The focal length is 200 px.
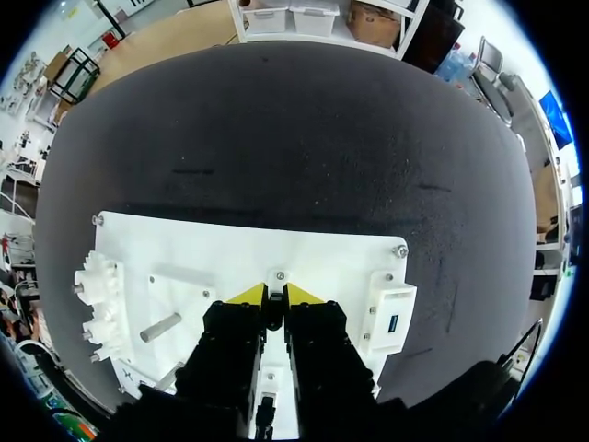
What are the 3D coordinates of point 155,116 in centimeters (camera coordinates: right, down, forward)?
(-13.8, -10.6, 15.6)

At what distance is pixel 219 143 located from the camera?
0.484 feet

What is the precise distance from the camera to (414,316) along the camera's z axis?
0.406 feet

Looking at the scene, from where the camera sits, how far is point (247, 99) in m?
0.153

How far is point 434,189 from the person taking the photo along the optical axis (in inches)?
5.38

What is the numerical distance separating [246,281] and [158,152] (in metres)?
0.141

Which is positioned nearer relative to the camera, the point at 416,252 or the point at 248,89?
the point at 416,252

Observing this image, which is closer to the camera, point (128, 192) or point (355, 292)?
point (355, 292)

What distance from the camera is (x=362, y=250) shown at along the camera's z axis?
125 mm

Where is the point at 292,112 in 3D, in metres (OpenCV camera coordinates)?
(0.007, -0.087, 0.149)

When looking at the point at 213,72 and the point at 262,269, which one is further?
the point at 213,72

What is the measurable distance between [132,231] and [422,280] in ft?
0.837

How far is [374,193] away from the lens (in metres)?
0.138

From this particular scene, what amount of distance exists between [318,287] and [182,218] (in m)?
0.115

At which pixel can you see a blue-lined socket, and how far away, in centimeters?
[394,324], 9.7 centimeters

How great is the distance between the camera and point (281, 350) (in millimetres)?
118

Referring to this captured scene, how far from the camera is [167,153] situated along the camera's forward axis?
149 mm
